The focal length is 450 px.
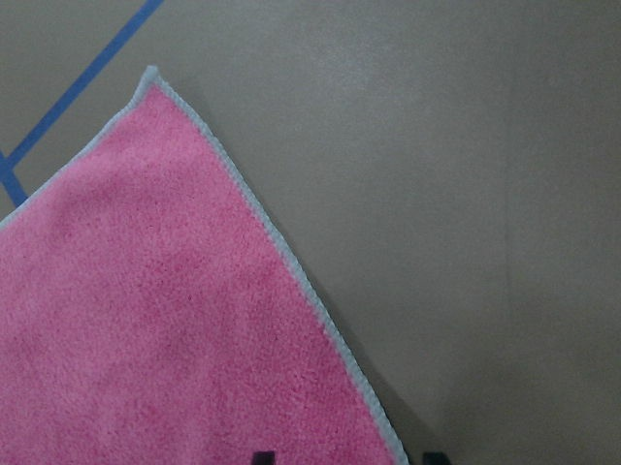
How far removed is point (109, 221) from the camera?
0.228 meters

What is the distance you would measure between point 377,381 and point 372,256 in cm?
4.9

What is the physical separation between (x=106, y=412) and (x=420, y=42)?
21.9 cm

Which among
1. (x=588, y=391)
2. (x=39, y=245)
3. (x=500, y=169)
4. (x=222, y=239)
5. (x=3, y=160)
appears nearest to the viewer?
(x=588, y=391)

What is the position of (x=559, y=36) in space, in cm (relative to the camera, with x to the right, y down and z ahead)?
(9.9, -7.8, 17.8)

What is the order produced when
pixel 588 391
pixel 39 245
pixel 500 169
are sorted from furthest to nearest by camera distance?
1. pixel 39 245
2. pixel 500 169
3. pixel 588 391

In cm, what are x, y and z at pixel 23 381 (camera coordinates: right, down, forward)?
(-14.5, 7.6, 22.5)

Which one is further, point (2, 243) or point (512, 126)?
point (2, 243)

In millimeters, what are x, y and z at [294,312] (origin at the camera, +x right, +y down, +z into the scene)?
(-7, 34, 186)

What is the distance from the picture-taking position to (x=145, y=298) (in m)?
0.211

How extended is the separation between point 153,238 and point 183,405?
7.8 centimetres

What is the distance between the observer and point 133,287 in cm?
21.4

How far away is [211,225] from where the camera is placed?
0.686 ft

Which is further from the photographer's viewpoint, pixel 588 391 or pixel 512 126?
pixel 512 126

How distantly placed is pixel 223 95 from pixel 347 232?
9.9 centimetres

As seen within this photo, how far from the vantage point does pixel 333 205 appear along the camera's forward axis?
0.639 ft

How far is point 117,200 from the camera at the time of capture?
0.749 feet

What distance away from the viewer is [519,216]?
0.556 feet

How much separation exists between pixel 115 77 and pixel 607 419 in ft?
0.915

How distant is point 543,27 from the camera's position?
0.181 meters

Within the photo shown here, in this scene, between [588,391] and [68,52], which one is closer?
[588,391]

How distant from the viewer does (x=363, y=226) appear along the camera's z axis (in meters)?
0.188

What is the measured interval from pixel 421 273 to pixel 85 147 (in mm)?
193
